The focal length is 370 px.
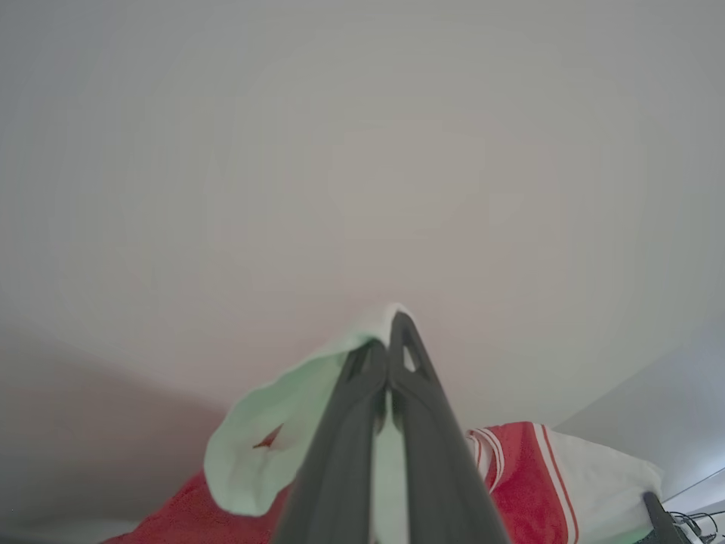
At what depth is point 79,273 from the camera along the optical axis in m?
0.238

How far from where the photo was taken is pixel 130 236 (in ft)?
0.757

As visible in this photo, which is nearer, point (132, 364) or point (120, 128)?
point (120, 128)

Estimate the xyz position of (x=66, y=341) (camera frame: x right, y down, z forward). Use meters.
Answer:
(-0.200, 0.047, 0.260)

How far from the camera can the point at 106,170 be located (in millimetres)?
211

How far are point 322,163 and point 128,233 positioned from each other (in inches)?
4.86

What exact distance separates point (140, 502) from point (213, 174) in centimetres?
34.6

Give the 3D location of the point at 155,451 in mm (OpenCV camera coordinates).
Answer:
(-181, 157, 337)

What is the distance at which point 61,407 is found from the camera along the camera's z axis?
29.1 centimetres

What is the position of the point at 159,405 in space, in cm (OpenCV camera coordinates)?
(-16.2, 10.6, 30.7)

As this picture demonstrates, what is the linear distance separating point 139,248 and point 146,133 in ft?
0.233

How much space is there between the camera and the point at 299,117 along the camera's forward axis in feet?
0.710

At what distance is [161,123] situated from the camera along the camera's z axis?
202mm

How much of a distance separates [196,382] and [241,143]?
7.61 inches

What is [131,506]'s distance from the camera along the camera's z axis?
1.225 feet

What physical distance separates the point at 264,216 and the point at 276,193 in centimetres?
1.7

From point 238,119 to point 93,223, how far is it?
0.106 m

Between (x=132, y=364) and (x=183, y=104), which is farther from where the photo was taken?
(x=132, y=364)

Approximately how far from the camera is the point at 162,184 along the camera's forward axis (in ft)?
0.716

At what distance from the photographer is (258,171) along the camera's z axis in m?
0.225
